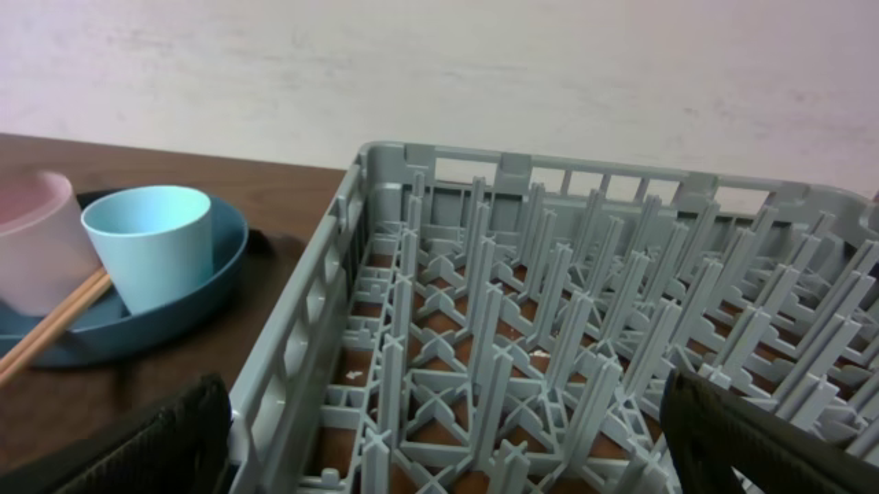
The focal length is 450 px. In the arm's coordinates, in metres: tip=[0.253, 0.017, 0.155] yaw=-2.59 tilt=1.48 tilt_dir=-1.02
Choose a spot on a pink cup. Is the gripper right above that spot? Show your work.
Pink cup: at (50, 261)
Going straight down, the gripper lands: below the image
Offset right in the image: about -0.258 m
Offset up in the image: about 0.187 m
Image right, in the arm's axes = (cos(yaw), sin(yaw)) = (cos(-2.59), sin(-2.59)) = (-0.852, -0.524)
Image up, in the arm's axes = (-sin(yaw), cos(yaw)) = (0.524, -0.852)
Move = offset right * image right + offset up * image up = -0.258 * (-0.852, -0.524) + 0.187 * (0.524, -0.852) = (0.318, -0.024) m
Goal = tip + move = (0.253, 0.017) + (0.318, -0.024) = (0.571, -0.007) m
Distance to move = sqrt(0.318^2 + (-0.024)^2) = 0.319 m
Lined up (within 0.02 m)? 0.319 >= 0.02, so no
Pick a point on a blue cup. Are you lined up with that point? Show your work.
Blue cup: at (147, 221)
Going straight down, the gripper lands: below the image
Offset right in the image: about -0.211 m
Offset up in the image: about 0.226 m
Image right, in the arm's axes = (cos(yaw), sin(yaw)) = (cos(-2.59), sin(-2.59)) = (-0.852, -0.524)
Image up, in the arm's axes = (-sin(yaw), cos(yaw)) = (0.524, -0.852)
Move = offset right * image right + offset up * image up = -0.211 * (-0.852, -0.524) + 0.226 * (0.524, -0.852) = (0.298, -0.082) m
Goal = tip + move = (0.253, 0.017) + (0.298, -0.082) = (0.551, -0.065) m
Distance to move = sqrt(0.298^2 + (-0.082)^2) = 0.309 m
Lined up (within 0.02 m)? 0.309 >= 0.02, so no
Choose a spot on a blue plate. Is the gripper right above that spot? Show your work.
Blue plate: at (107, 335)
Going straight down, the gripper lands: below the image
Offset right in the image: about -0.193 m
Offset up in the image: about 0.137 m
Image right, in the arm's axes = (cos(yaw), sin(yaw)) = (cos(-2.59), sin(-2.59)) = (-0.852, -0.524)
Image up, in the arm's axes = (-sin(yaw), cos(yaw)) = (0.524, -0.852)
Move = offset right * image right + offset up * image up = -0.193 * (-0.852, -0.524) + 0.137 * (0.524, -0.852) = (0.236, -0.016) m
Goal = tip + move = (0.253, 0.017) + (0.236, -0.016) = (0.489, 0.001) m
Distance to move = sqrt(0.236^2 + (-0.016)^2) = 0.237 m
Lined up (within 0.02 m)? 0.237 >= 0.02, so no
